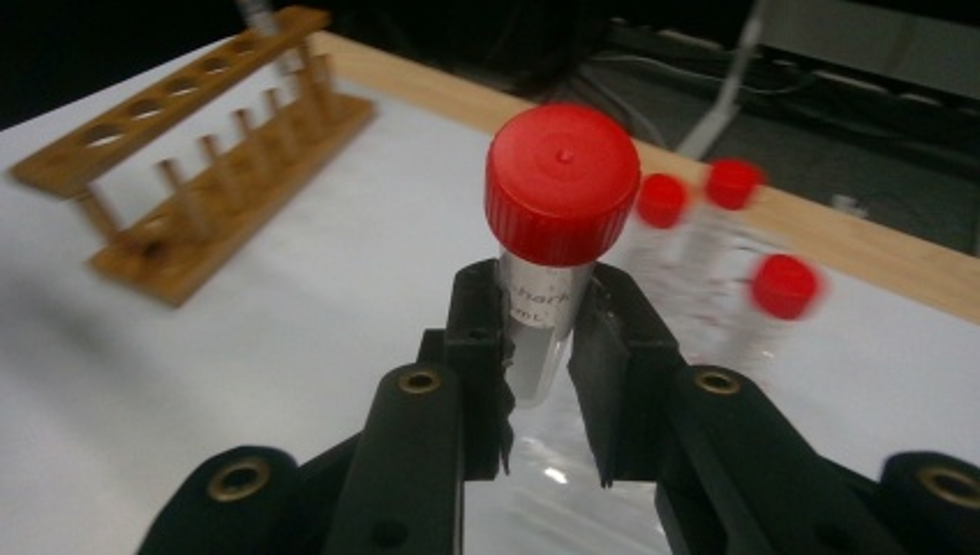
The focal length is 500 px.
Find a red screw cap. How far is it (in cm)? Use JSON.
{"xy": [662, 202], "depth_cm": 18.1}
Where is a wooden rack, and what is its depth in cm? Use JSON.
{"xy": [160, 255], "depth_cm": 31.3}
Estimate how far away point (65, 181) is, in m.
0.253
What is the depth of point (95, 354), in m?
0.282
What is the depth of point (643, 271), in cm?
20.9
